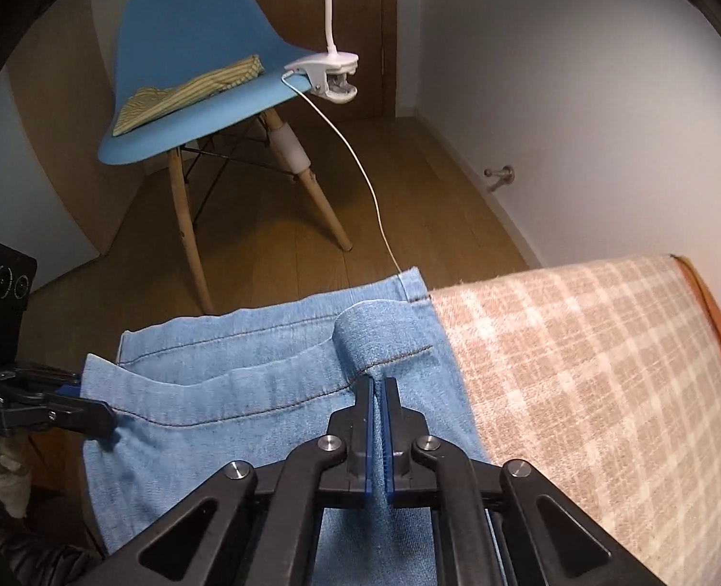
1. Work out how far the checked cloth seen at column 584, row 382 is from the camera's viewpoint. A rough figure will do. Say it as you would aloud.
Fourteen centimetres.
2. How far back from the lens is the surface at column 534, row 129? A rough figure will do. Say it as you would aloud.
Fifty centimetres.
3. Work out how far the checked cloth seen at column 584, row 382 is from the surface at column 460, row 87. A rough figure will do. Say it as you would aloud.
Ninety-four centimetres.
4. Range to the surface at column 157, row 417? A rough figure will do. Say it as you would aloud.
Thirteen centimetres.
